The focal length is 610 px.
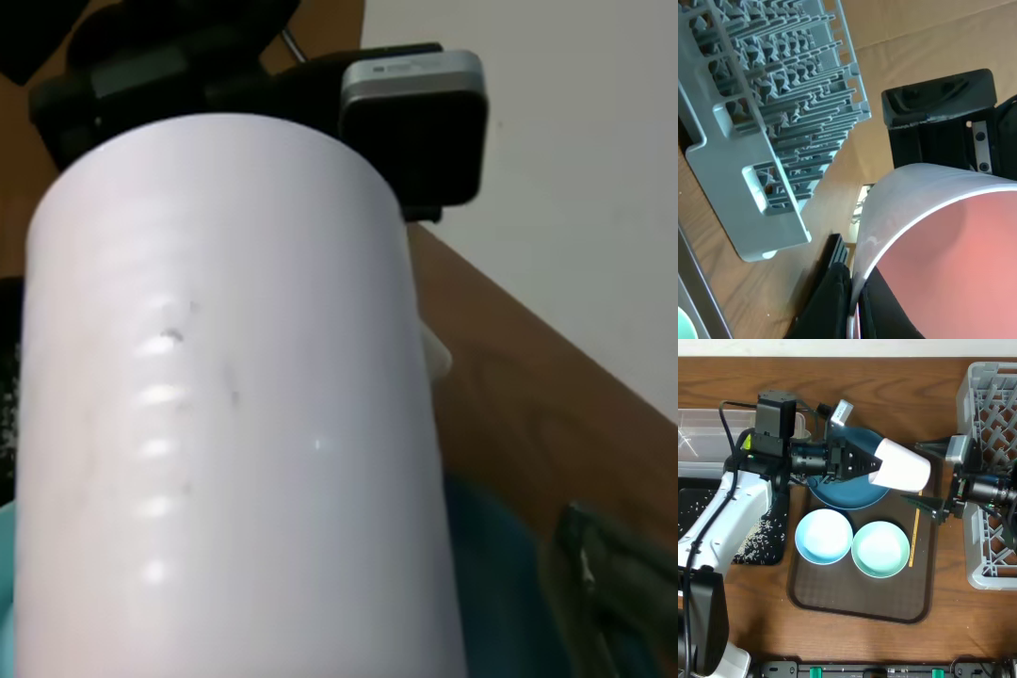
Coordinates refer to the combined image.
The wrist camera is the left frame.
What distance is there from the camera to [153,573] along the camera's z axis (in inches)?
2.64

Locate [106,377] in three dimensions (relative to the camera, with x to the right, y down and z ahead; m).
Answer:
(-0.031, 0.005, 0.078)

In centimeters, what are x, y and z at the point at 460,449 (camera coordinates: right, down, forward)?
(9.2, 8.6, 49.5)

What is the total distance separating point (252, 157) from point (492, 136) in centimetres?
65.8

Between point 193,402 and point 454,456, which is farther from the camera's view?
point 454,456

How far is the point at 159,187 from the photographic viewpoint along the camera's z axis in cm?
8.8

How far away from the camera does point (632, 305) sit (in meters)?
0.565

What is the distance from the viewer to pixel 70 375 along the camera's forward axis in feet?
0.265

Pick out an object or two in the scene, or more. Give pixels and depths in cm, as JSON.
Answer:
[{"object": "cup", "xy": [237, 394], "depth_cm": 7.6}]

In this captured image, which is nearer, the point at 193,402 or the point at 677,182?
the point at 193,402

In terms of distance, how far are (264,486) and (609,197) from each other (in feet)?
1.872

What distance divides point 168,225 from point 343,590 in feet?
0.176

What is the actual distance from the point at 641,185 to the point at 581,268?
9.4cm

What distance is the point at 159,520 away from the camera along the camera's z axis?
0.069m

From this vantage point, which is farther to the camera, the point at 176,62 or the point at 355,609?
the point at 176,62

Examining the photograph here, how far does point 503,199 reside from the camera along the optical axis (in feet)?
2.264

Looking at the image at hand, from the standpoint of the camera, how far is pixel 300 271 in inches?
3.41

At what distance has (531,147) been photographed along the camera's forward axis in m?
0.644
